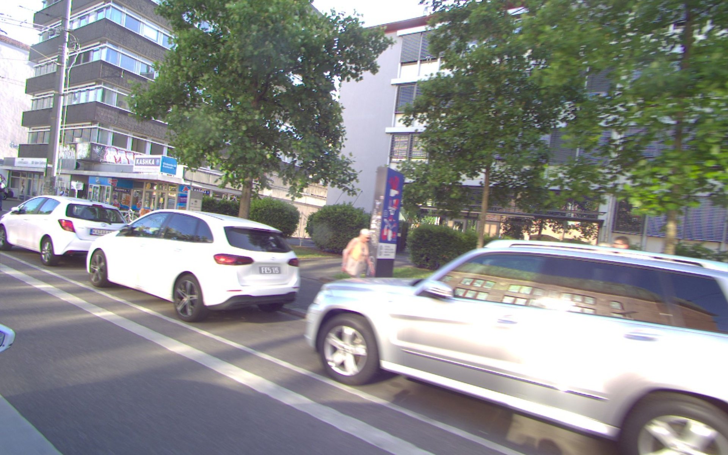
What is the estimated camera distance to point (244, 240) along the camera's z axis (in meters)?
5.46

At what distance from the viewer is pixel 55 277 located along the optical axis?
700 centimetres

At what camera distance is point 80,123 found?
29901 mm

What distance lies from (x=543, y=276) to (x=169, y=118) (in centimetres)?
1208

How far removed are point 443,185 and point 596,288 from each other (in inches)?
390

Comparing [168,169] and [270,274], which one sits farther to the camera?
[168,169]

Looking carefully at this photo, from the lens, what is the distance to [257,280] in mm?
5493

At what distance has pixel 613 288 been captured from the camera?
2917 mm

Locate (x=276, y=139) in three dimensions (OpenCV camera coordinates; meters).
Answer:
(-3.14, -3.32, 13.13)

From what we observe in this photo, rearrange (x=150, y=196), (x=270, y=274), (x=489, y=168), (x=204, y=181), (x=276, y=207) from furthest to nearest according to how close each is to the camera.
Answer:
(x=150, y=196) > (x=204, y=181) > (x=276, y=207) > (x=489, y=168) > (x=270, y=274)

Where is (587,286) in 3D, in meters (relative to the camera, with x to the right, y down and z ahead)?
(1.88, 0.40, 3.18)

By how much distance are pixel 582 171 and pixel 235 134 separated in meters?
9.29

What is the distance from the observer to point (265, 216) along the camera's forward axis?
58.2 feet

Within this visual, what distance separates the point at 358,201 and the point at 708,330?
989 inches

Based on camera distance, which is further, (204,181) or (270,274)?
(204,181)

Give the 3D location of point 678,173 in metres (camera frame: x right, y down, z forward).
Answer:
(5.21, -1.03, 6.21)

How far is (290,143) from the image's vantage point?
12776mm

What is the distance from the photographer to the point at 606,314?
287cm

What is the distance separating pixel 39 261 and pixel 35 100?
4667 cm

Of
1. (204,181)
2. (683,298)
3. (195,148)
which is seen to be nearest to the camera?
(683,298)

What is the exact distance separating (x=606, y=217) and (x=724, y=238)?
4.63m

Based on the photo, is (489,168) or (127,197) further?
(127,197)

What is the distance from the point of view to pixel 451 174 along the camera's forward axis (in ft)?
35.7
